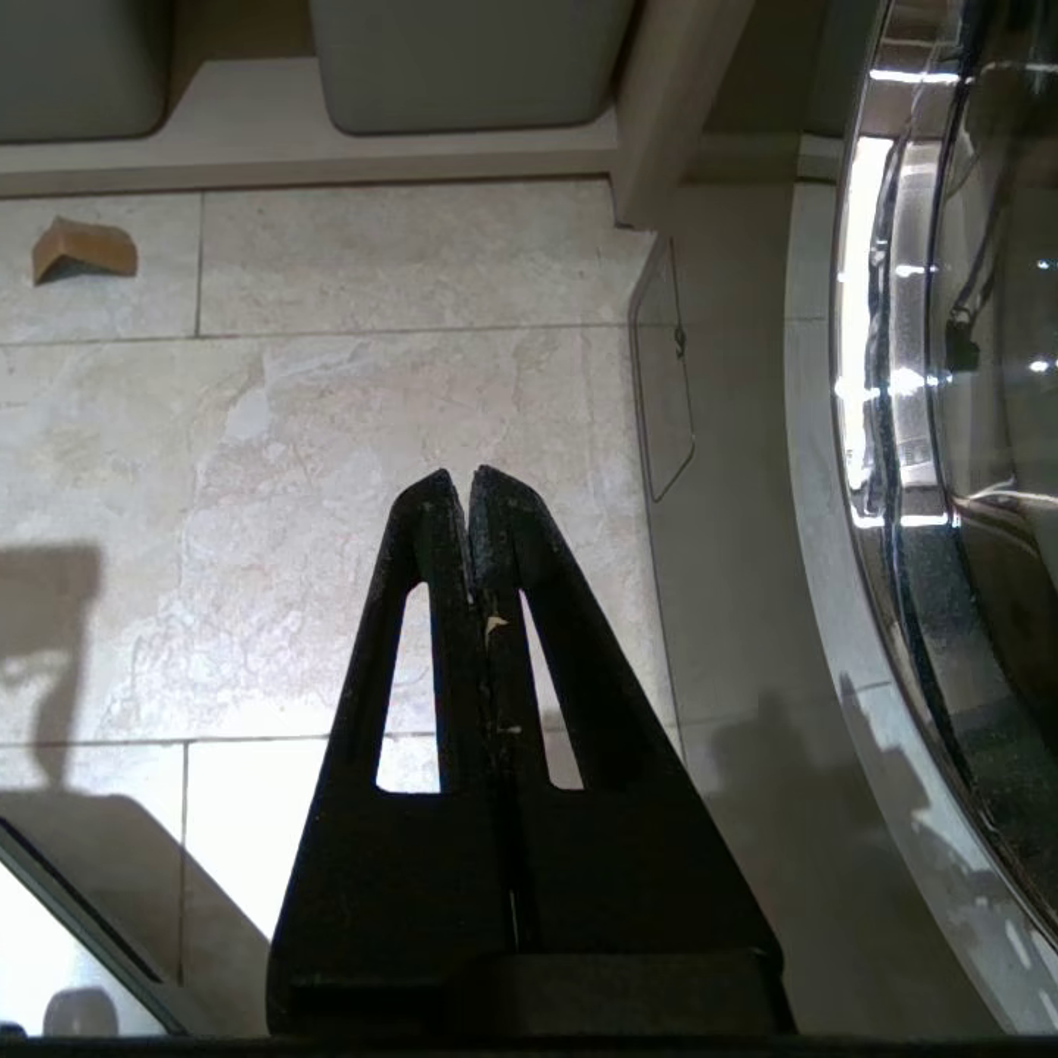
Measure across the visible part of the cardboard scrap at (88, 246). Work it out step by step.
Actual size ≈ 8.2 cm
Edges: (33, 252), (132, 242)
Size in the image = √((132 - 33)² + (252 - 242)²) = 100 px
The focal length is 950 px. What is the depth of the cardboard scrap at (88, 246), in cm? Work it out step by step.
Depth = focal length · actual size / size in the image = 950 · 8.2 / 100 = 77.9 cm
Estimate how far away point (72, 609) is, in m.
0.730
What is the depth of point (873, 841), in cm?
39.4
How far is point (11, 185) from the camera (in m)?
0.817
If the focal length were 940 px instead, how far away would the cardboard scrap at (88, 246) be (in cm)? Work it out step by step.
Depth = focal length · actual size / size in the image = 940 · 8.2 / 100 = 77.1 cm
